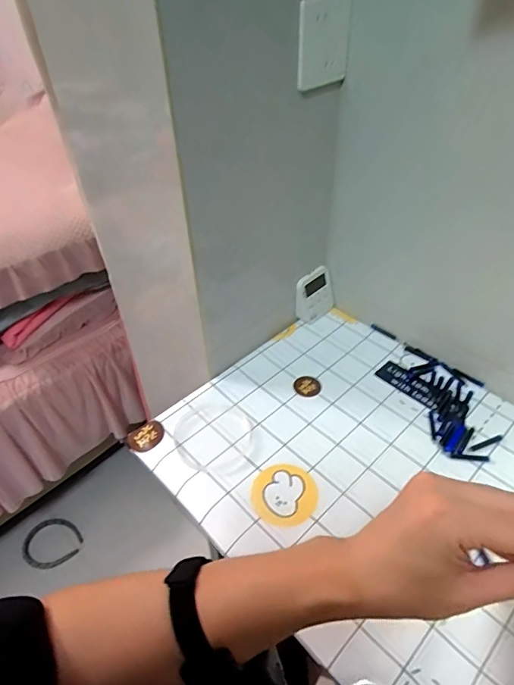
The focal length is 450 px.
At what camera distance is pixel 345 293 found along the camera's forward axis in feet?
2.547

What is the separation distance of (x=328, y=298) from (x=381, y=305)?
0.090m

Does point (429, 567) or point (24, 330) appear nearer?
point (429, 567)

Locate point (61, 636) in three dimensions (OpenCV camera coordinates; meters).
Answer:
(-0.135, 0.203, 0.309)

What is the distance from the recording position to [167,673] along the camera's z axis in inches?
11.97

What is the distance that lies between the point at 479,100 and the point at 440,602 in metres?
0.563

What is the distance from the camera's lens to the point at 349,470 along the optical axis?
555mm

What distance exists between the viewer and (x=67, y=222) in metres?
1.139

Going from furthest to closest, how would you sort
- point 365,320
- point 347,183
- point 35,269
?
point 35,269 → point 365,320 → point 347,183

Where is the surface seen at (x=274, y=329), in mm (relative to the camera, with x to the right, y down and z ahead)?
(30, -23, 762)

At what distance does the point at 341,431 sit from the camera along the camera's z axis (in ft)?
1.972

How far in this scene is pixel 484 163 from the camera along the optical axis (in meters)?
0.587

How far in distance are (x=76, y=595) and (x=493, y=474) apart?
0.472 metres

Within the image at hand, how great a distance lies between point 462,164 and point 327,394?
0.366 meters

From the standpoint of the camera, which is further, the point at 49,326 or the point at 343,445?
the point at 49,326

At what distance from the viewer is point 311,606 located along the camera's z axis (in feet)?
0.957

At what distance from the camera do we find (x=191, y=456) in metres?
0.570

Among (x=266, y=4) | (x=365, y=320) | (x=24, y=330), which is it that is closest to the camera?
(x=266, y=4)

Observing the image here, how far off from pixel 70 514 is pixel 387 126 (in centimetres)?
129.4

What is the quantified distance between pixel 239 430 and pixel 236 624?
0.308 m

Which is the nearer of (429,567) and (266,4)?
(429,567)

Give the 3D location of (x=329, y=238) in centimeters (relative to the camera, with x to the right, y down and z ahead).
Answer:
(12.0, -17.3, 73.9)

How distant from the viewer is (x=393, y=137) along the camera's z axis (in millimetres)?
635
